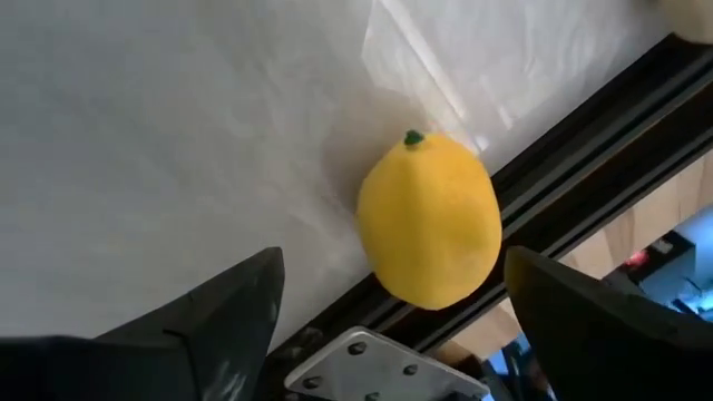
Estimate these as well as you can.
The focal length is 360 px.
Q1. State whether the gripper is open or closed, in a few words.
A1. It is open.

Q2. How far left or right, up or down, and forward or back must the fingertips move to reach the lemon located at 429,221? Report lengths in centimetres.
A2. right by 0.8 centimetres, up by 1.6 centimetres, back by 0.3 centimetres

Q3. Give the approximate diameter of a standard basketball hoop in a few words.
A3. About 18 inches (46 cm).

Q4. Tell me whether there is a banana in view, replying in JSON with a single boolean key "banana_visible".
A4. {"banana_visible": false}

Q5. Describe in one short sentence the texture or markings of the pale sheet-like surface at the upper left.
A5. It looks smooth and slightly shiny, with faint creases.

